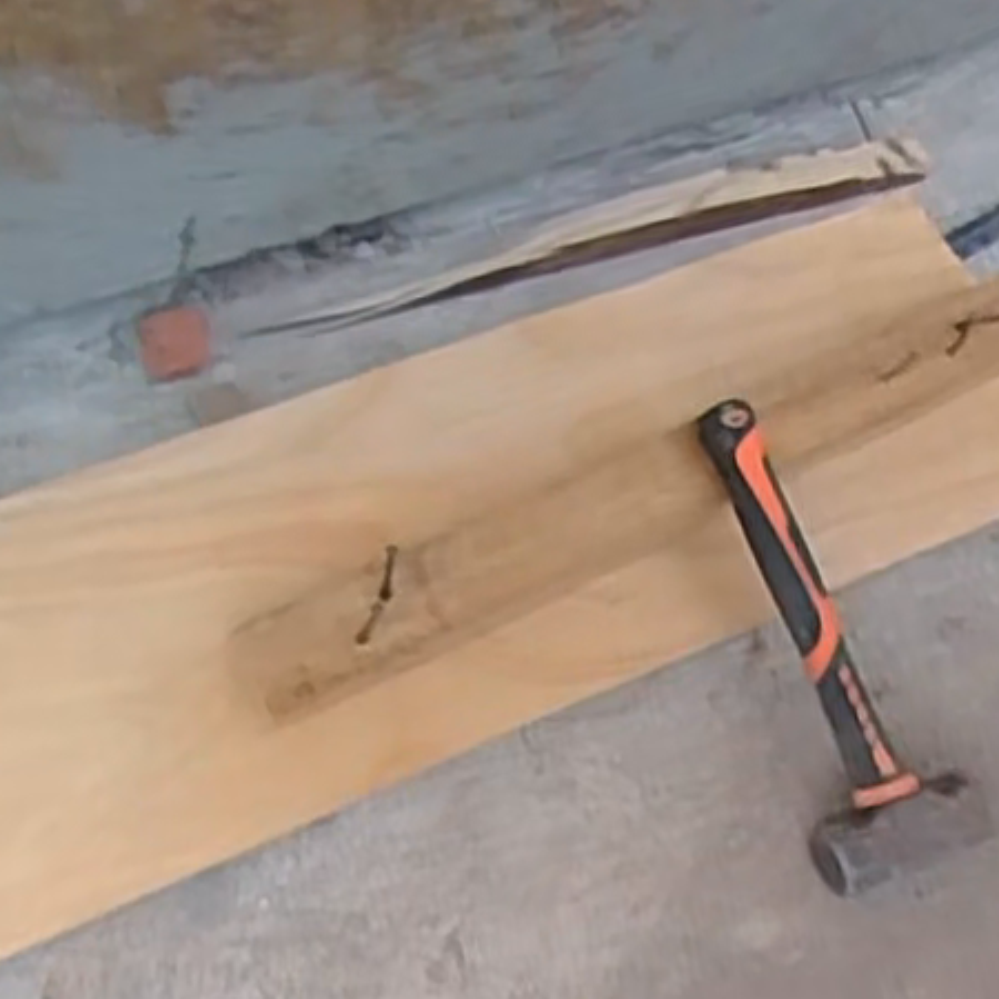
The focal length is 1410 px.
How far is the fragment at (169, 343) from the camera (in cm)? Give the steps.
Opposite edges: (173, 306), (173, 381)
Physical size across the view: about 5.2 cm
Size in the image = 381 - 306 = 75 px
Depth = focal length * physical size / size in the image = 1410 * 5.2 / 75 = 97.8 cm
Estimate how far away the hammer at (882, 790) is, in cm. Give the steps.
Opposite edges: (699, 416), (925, 870)
Physical size across the view: about 30.0 cm
Size in the image = sqrt((925 - 699)^2 + (870 - 416)^2) = 507 px
Depth = focal length * physical size / size in the image = 1410 * 30.0 / 507 = 83.4 cm
